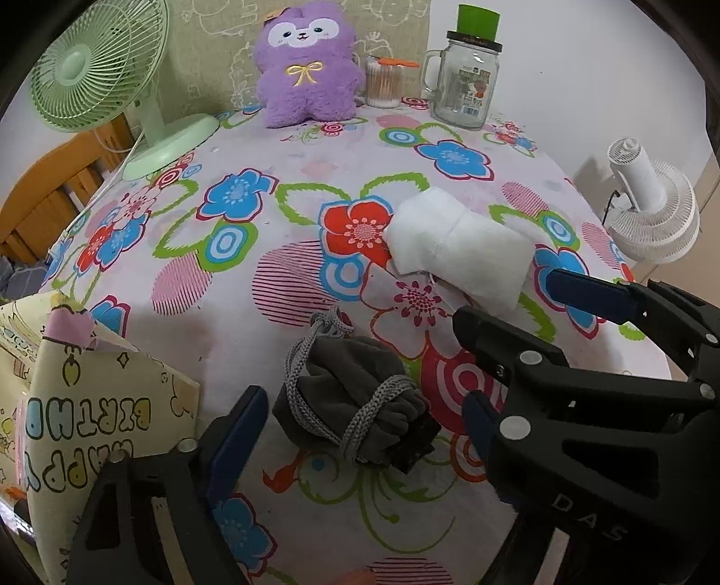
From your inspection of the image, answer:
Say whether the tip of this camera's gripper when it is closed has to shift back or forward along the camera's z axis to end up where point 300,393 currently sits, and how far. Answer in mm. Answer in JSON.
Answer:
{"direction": "back", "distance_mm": 28}

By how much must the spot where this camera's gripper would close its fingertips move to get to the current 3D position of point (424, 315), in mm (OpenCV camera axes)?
(35, -34, 23)

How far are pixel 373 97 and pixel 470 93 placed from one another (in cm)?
14.2

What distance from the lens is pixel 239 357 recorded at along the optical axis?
0.139 metres

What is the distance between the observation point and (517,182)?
23.3 centimetres

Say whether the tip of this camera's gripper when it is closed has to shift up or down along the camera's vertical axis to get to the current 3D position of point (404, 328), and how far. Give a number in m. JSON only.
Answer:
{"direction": "up", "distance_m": 0.027}

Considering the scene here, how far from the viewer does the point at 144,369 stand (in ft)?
0.268

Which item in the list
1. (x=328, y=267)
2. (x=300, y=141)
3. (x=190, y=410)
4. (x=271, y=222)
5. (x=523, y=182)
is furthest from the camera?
(x=300, y=141)

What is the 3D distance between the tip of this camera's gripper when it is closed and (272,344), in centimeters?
5.4

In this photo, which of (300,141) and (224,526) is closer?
(224,526)

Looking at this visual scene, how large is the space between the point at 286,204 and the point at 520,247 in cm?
17.5

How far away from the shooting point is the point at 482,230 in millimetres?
156

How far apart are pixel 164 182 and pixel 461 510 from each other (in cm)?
39.7

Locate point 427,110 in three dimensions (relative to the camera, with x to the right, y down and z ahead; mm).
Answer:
(96, -307, 325)

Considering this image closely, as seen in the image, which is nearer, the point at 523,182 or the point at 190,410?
the point at 190,410

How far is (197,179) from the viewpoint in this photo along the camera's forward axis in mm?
229

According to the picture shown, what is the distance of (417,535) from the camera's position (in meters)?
0.097

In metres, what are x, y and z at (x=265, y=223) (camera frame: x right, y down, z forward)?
(-0.073, -0.068, 0.190)

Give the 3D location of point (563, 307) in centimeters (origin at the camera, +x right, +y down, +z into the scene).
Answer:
(14.2, -0.5, 15.9)

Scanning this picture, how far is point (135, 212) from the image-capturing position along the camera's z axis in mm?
211

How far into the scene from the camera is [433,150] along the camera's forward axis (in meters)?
0.252

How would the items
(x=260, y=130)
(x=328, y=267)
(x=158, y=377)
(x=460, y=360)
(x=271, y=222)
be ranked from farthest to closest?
1. (x=260, y=130)
2. (x=271, y=222)
3. (x=328, y=267)
4. (x=460, y=360)
5. (x=158, y=377)

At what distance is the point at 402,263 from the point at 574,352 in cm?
12.9

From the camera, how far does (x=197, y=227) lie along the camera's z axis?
191mm

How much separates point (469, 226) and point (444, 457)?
0.429 ft

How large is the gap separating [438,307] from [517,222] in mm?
121

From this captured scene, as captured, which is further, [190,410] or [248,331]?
[248,331]
